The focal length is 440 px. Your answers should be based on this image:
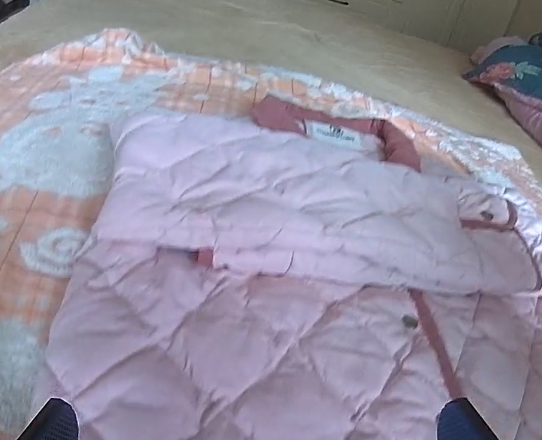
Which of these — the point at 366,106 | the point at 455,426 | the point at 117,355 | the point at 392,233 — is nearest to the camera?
the point at 455,426

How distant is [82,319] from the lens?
0.886ft

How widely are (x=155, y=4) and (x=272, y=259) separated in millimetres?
1076

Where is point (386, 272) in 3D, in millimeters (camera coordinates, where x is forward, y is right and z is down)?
(372, 101, 44)

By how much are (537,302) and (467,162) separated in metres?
0.33

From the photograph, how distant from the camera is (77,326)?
0.26m

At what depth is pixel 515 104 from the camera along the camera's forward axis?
112.7 cm

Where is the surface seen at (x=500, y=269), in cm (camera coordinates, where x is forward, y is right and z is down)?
(38.9, 22.5, 4.1)

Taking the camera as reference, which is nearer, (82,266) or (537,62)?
(82,266)

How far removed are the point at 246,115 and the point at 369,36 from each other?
39.28 inches

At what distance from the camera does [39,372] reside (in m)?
0.26

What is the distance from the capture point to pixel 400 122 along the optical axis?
755 millimetres

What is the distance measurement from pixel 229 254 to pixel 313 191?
0.316ft

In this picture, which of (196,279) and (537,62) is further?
(537,62)

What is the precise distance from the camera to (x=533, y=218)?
511 mm

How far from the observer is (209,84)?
27.11 inches

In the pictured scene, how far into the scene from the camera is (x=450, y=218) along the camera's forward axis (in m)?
0.43

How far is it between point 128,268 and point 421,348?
242mm

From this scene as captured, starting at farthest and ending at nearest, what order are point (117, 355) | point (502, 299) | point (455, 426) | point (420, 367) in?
1. point (502, 299)
2. point (420, 367)
3. point (117, 355)
4. point (455, 426)

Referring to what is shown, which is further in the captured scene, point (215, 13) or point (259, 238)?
point (215, 13)

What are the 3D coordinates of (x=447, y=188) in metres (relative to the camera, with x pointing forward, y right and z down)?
(0.469, 0.197, -0.040)

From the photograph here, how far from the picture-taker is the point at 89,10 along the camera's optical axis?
3.222 feet

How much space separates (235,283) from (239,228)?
0.140 ft
